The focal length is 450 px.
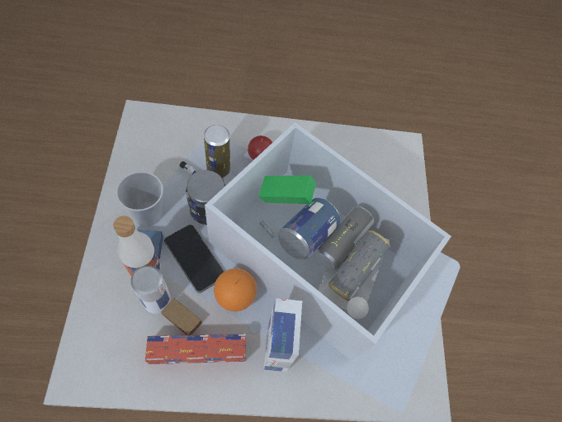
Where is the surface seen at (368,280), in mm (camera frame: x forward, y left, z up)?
(891, -173, -137)

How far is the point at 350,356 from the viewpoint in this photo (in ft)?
2.838

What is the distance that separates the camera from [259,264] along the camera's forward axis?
0.847 metres

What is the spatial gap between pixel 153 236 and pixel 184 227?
69mm

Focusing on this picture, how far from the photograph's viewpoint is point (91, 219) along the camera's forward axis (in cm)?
179.6

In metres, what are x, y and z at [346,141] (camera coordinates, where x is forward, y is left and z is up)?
(1.129, -0.163, 0.173)

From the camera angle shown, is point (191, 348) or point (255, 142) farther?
point (255, 142)

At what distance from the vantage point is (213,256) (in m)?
0.949

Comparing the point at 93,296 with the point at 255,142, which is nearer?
the point at 93,296

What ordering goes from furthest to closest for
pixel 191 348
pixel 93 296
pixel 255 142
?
pixel 255 142 > pixel 93 296 > pixel 191 348

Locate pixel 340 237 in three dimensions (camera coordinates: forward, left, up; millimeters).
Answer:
(871, -115, -51)

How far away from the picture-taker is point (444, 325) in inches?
68.02

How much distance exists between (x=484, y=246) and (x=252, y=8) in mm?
1679

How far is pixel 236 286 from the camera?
2.795 ft

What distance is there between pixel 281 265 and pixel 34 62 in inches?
75.39

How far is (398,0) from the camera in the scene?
2587 millimetres

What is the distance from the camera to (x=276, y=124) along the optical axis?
113.3 cm

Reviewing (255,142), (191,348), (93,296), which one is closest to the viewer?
(191,348)

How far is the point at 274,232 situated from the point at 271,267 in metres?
0.187

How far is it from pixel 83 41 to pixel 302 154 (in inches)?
67.84

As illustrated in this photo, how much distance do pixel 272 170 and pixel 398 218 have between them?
283 mm

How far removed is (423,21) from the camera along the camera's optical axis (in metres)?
2.526
